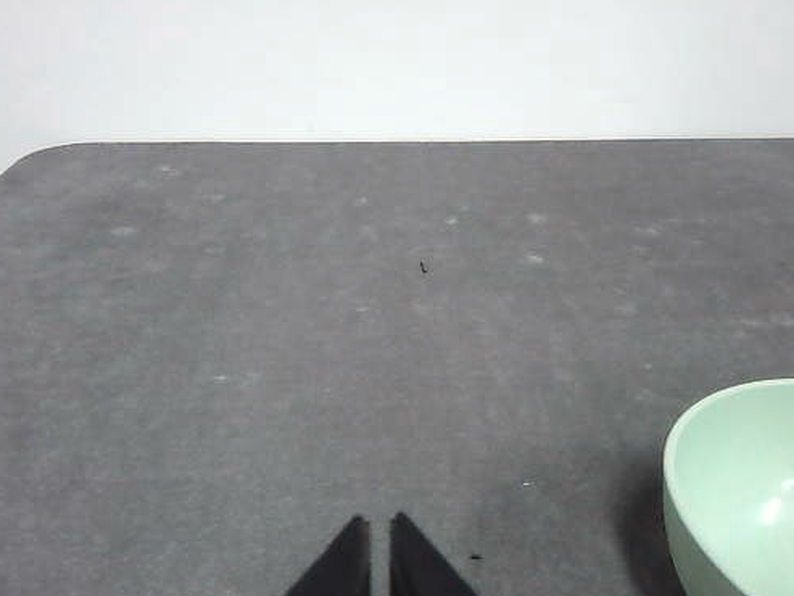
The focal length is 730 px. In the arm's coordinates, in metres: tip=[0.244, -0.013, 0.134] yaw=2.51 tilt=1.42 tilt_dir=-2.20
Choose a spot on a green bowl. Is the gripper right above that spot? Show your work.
Green bowl: pixel (788, 538)
Going straight down, the gripper lands: below the picture
Gap right in the picture ≈ 0.146 m
Gap up in the picture ≈ 0.110 m
Picture right, in the arm's axes = (cos(yaw), sin(yaw)) = (cos(2.51), sin(2.51)) = (-0.807, 0.590)
Picture up, in the arm's axes = (-sin(yaw), cos(yaw)) = (-0.590, -0.807)
Move = gap right × picture right + gap up × picture up = 0.146 × (-0.807, 0.590) + 0.110 × (-0.590, -0.807) = (-0.183, -0.003) m
New position = tip + move = (0.244, -0.013) + (-0.183, -0.003) = (0.061, -0.016) m
Length of the move = √((-0.183)² + (-0.003)²) = 0.183 m
Lined up (within 0.02 m)? 0.183 ≥ 0.02, so no
